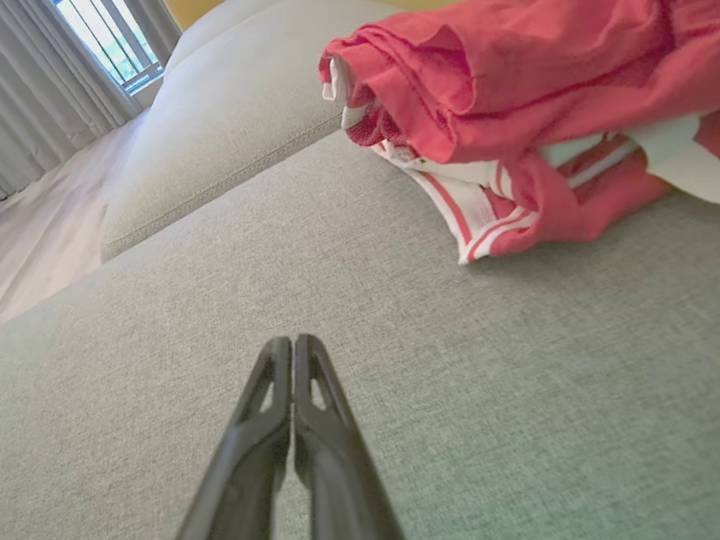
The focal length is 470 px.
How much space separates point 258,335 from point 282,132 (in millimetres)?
399

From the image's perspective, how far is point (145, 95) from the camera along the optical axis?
3.36m

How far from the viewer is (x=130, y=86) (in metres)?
3.39

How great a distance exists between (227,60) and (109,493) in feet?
2.97

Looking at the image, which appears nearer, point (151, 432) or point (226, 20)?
point (151, 432)

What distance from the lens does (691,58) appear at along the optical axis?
168 mm

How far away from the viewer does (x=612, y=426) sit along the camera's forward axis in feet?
0.46

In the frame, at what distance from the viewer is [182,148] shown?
623 millimetres

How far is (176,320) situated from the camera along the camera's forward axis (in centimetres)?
25.1

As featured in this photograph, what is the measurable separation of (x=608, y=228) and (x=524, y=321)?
5.2cm

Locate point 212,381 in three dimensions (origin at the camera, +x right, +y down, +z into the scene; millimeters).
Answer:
(-66, 50, 202)

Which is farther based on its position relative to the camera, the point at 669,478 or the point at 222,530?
the point at 669,478

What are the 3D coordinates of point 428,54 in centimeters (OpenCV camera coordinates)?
(2.4, -7.9, 18.6)

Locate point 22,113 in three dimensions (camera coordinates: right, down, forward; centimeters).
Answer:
(-241.4, -114.6, 314.1)

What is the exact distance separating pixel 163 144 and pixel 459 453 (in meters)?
0.66

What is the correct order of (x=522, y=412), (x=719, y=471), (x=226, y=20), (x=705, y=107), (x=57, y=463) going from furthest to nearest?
(x=226, y=20)
(x=57, y=463)
(x=705, y=107)
(x=522, y=412)
(x=719, y=471)

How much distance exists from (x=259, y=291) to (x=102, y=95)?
3.73 m

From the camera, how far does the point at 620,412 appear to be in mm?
142

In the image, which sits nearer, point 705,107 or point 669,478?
point 669,478

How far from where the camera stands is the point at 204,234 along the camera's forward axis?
1.099 feet

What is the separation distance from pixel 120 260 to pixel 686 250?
0.37 metres

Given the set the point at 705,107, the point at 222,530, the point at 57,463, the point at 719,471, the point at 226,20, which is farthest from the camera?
the point at 226,20

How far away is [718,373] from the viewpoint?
5.61 inches
